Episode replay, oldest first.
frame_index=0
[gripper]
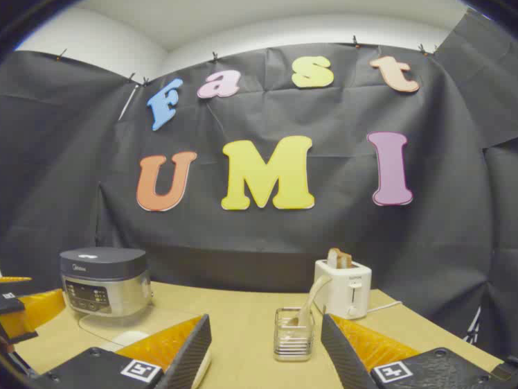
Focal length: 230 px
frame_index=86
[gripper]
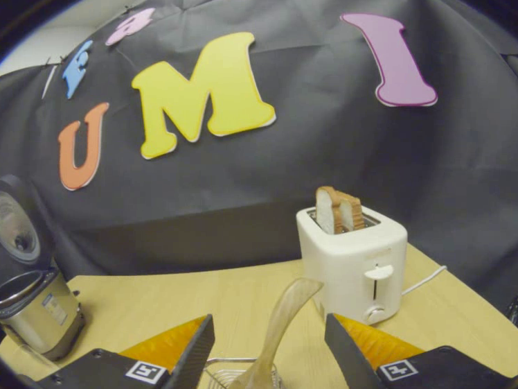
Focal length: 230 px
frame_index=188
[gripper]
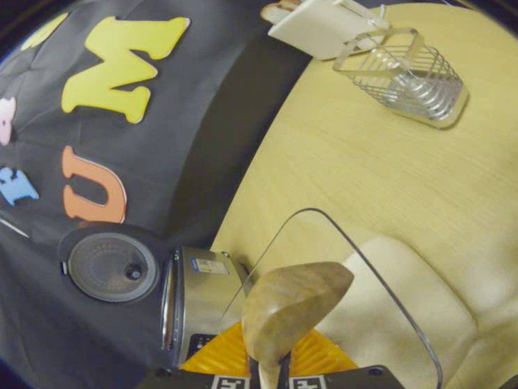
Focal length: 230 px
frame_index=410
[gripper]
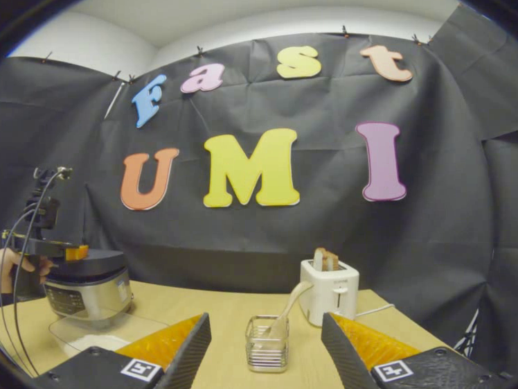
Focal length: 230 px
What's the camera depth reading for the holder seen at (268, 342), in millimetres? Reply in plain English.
The camera sees the holder seen at (268, 342) at a depth of 278 mm.

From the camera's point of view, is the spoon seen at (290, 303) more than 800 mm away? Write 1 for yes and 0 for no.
0

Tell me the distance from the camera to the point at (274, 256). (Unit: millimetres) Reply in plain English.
Relative to the camera, the point at (274, 256) sits at a depth of 717 mm.

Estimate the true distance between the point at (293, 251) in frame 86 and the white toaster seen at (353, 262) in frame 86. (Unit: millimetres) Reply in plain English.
The segment joining the point at (293, 251) in frame 86 and the white toaster seen at (353, 262) in frame 86 has a length of 295 mm.

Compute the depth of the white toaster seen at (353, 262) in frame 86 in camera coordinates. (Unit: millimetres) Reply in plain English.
The distance between the lens and the white toaster seen at (353, 262) in frame 86 is 227 mm.

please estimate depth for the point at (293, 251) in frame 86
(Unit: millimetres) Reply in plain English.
Looking through the camera, the point at (293, 251) in frame 86 is about 513 mm away.

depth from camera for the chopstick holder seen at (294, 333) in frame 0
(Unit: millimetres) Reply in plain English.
The picture puts the chopstick holder seen at (294, 333) in frame 0 at a depth of 310 mm.

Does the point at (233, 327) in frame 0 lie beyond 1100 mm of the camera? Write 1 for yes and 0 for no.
0

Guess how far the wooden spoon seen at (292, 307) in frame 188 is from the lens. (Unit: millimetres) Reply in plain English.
Seen from the camera, the wooden spoon seen at (292, 307) in frame 188 lies at a depth of 80 mm.

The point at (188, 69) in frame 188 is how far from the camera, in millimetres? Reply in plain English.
From where the picture was taken, the point at (188, 69) in frame 188 is about 461 mm away.

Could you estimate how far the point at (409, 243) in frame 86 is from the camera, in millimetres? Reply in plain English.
From where the picture was taken, the point at (409, 243) in frame 86 is about 468 mm away.

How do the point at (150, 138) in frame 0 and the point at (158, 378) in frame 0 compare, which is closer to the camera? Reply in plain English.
Between the point at (158, 378) in frame 0 and the point at (150, 138) in frame 0, the nearer to the camera turns out to be the point at (158, 378) in frame 0.

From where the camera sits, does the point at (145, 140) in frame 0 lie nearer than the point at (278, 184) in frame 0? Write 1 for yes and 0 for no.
0

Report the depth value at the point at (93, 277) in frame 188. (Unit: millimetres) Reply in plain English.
Seen from the camera, the point at (93, 277) in frame 188 lies at a depth of 386 mm.

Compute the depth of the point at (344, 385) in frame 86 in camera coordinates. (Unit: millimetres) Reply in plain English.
The point at (344, 385) in frame 86 appears at a camera distance of 152 mm.

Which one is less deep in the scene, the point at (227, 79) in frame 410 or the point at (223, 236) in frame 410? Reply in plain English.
Between the point at (227, 79) in frame 410 and the point at (223, 236) in frame 410, the lens is nearest to the point at (223, 236) in frame 410.

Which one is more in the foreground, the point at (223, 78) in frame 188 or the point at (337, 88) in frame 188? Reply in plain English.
Between the point at (223, 78) in frame 188 and the point at (337, 88) in frame 188, the lens is nearest to the point at (337, 88) in frame 188.

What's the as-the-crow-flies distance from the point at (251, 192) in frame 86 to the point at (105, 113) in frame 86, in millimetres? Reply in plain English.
The direct distance between the point at (251, 192) in frame 86 and the point at (105, 113) in frame 86 works out to 558 mm.

